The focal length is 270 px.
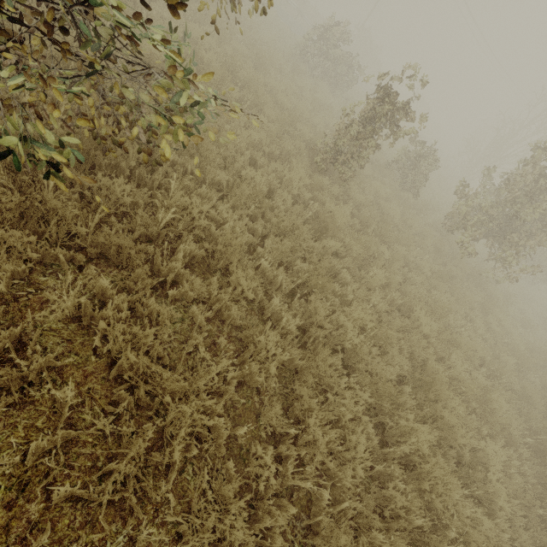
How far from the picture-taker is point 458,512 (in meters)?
3.82

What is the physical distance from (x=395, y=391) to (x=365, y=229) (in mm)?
4930

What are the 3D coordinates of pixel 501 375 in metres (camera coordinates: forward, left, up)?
(7.37, -6.14, -2.75)

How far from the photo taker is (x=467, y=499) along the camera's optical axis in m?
4.36

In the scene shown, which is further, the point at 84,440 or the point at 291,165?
the point at 291,165

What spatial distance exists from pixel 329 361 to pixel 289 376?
75 cm

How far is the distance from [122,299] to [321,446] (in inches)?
106

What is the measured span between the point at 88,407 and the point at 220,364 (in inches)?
48.9

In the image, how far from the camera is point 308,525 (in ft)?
9.84

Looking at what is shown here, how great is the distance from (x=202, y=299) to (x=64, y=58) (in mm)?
2600

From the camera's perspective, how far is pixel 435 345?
618 cm

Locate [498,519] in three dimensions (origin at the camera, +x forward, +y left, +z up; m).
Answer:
(4.32, -3.56, -3.89)

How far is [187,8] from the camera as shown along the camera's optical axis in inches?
370

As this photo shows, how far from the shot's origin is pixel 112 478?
2113 mm

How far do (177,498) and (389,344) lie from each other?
14.2 feet

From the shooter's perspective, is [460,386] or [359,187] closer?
[460,386]

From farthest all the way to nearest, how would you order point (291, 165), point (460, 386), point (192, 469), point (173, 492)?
point (291, 165) > point (460, 386) > point (192, 469) > point (173, 492)

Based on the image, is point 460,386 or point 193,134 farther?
point 460,386

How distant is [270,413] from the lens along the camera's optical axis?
128 inches

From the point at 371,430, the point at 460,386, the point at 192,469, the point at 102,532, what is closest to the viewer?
the point at 102,532

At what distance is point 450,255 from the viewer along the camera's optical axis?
11055 millimetres
